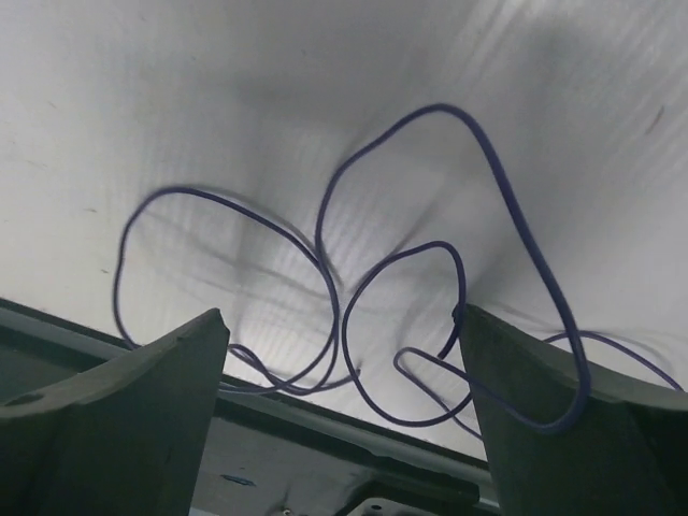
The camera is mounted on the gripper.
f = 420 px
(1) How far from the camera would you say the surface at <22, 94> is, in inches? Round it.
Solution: 5 in
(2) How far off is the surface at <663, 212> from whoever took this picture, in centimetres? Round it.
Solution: 12 cm
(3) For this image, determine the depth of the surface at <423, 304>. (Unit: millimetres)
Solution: 151 mm
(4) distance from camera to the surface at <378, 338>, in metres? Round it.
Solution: 0.17 m
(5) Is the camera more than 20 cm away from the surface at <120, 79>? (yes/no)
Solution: No
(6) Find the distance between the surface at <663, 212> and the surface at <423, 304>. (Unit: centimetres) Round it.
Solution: 8 cm
